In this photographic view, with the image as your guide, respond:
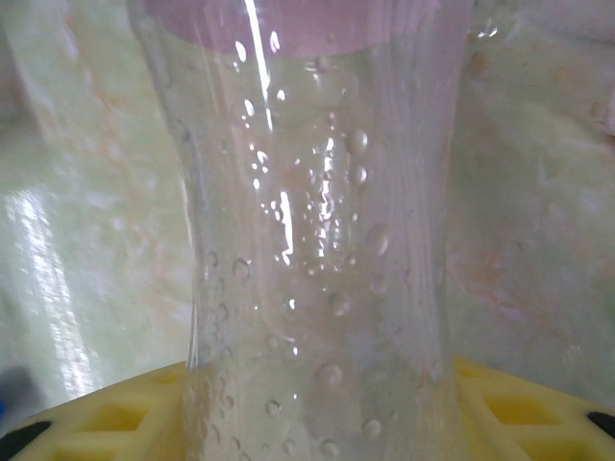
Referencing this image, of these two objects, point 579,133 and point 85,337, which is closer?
point 85,337

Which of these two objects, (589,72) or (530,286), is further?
(589,72)

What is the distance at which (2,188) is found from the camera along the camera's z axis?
0.171m

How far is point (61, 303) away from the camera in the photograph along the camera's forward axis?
0.546 feet

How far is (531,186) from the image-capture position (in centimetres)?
20.5

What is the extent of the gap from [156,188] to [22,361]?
9.4 cm

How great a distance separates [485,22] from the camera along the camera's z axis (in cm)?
21.7

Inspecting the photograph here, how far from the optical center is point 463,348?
0.185 m

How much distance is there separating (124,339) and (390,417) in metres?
0.150

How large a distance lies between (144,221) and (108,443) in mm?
132

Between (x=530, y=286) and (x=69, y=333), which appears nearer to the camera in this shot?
(x=69, y=333)

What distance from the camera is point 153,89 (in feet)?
0.615

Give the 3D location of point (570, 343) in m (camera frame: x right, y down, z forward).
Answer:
(0.135, 0.058, 0.193)

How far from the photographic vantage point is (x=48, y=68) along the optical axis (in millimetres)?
183

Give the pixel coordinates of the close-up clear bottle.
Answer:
[317, 240]

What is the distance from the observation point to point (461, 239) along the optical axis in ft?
0.638

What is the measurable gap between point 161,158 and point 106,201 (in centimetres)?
3.3

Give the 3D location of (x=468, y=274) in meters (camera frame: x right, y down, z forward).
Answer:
(0.081, 0.022, 0.192)
